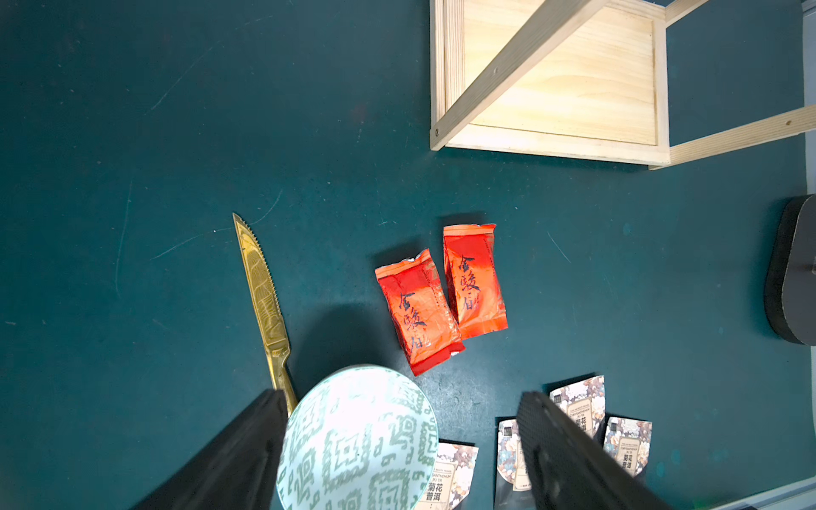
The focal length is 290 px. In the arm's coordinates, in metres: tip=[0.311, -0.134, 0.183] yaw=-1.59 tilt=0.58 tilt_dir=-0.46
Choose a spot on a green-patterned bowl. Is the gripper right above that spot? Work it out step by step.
Green-patterned bowl: at (361, 441)
Spot straight below the gripper: (353, 314)
Gap right in the picture ≈ 0.006 m
Gap up in the picture ≈ -0.103 m
Picture right, in the arm's axes = (cos(yaw), sin(yaw)) = (cos(-1.59), sin(-1.59)) = (-0.019, -1.000)
Picture up, in the arm's axes = (-sin(yaw), cos(yaw)) = (1.000, -0.019)
Move = gap right · picture right + gap up · picture up = 0.006 · (-0.019, -1.000) + (-0.103) · (1.000, -0.019) = (-0.103, -0.004) m
Goal = tip + move = (0.311, -0.134) + (-0.103, -0.004) = (0.208, -0.138) m
Length of the move = √((-0.103)² + (-0.004)²) = 0.103 m
Lined up (within 0.02 m)? 0.103 ≥ 0.02, so no
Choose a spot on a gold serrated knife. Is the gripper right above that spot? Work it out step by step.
Gold serrated knife: at (259, 279)
Spot straight below the gripper: (353, 314)
Gap right in the picture ≈ -0.079 m
Gap up in the picture ≈ 0.032 m
Picture right, in the arm's axes = (cos(yaw), sin(yaw)) = (cos(-1.59), sin(-1.59)) = (-0.019, -1.000)
Picture up, in the arm's axes = (-sin(yaw), cos(yaw)) = (1.000, -0.019)
Move = gap right · picture right + gap up · picture up = -0.079 · (-0.019, -1.000) + 0.032 · (1.000, -0.019) = (0.034, 0.078) m
Goal = tip + move = (0.311, -0.134) + (0.034, 0.078) = (0.345, -0.056) m
Length of the move = √(0.034² + 0.078²) = 0.085 m
Lined up (within 0.02 m)? 0.085 ≥ 0.02, so no
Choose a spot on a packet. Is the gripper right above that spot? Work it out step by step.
Packet: at (426, 326)
Spot straight below the gripper: (353, 314)
Gap right in the picture ≈ 0.061 m
Gap up in the picture ≈ -0.009 m
Picture right, in the arm's axes = (cos(yaw), sin(yaw)) = (cos(-1.59), sin(-1.59)) = (-0.019, -1.000)
Picture up, in the arm's axes = (-sin(yaw), cos(yaw)) = (1.000, -0.019)
Move = gap right · picture right + gap up · picture up = 0.061 · (-0.019, -1.000) + (-0.009) · (1.000, -0.019) = (-0.010, -0.061) m
Goal = tip + move = (0.311, -0.134) + (-0.010, -0.061) = (0.301, -0.195) m
Length of the move = √((-0.010)² + (-0.061)²) = 0.062 m
Lined up (within 0.02 m)? 0.062 ≥ 0.02, so no
